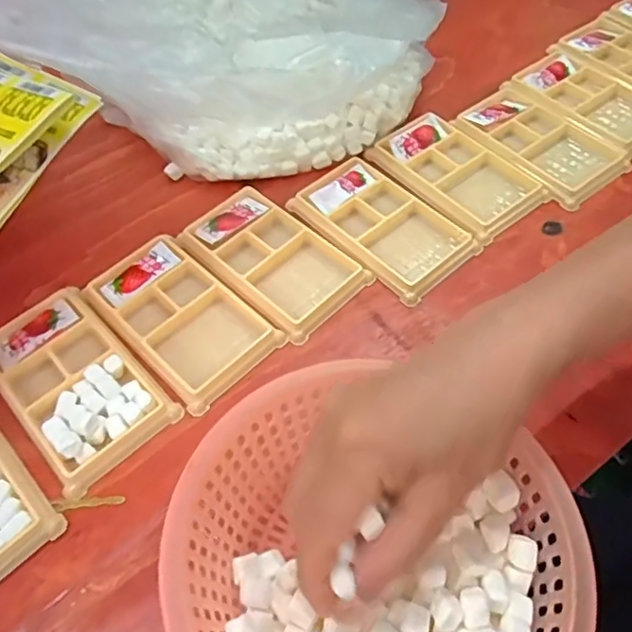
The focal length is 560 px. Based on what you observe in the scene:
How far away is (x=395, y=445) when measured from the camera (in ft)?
0.657

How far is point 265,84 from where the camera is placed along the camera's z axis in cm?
38.8

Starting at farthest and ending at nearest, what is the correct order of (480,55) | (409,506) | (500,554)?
(480,55)
(500,554)
(409,506)

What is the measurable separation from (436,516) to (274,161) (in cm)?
33.0

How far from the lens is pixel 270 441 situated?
0.288 meters

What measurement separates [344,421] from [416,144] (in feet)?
1.083

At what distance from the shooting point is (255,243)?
0.424 m

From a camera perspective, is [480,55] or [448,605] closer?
[448,605]

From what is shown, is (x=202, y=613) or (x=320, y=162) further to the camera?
(x=320, y=162)

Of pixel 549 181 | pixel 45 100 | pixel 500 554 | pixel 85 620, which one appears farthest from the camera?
pixel 549 181

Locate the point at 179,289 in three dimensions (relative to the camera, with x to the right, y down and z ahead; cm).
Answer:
(-9.9, -1.9, 40.1)

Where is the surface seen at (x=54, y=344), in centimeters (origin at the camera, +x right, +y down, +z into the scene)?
(-17.5, 1.9, 37.2)

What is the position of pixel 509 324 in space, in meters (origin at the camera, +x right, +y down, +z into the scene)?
(0.078, 0.004, 0.224)

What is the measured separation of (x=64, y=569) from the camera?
30.3cm

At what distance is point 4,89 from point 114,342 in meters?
0.171

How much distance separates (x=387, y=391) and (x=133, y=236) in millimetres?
299

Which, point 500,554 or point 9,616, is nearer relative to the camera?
point 500,554

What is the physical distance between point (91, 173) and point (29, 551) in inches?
12.06

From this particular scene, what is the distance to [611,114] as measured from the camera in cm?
50.0

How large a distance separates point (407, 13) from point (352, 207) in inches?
6.53

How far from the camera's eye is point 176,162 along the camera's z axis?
46.6 cm

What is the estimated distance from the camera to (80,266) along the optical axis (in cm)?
42.0

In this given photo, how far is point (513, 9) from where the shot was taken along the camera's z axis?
1.985 feet
